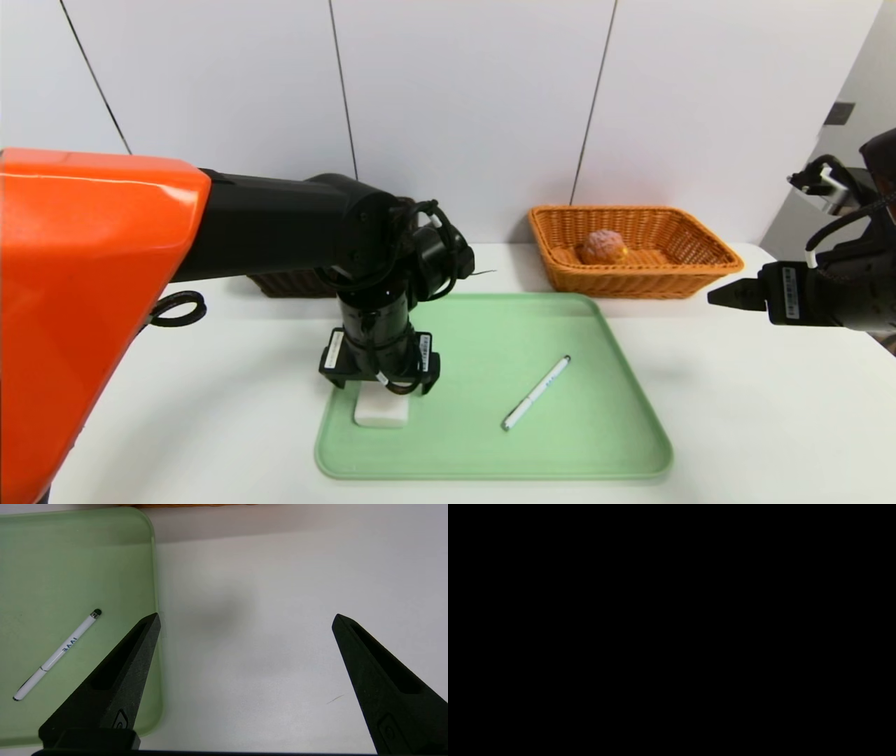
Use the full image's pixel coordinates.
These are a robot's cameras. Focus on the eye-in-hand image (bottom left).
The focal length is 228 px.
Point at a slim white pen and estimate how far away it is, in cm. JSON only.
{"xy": [58, 654], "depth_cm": 26.2}
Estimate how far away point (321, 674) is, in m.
0.271
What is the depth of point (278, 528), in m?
0.284
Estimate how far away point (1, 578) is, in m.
0.275
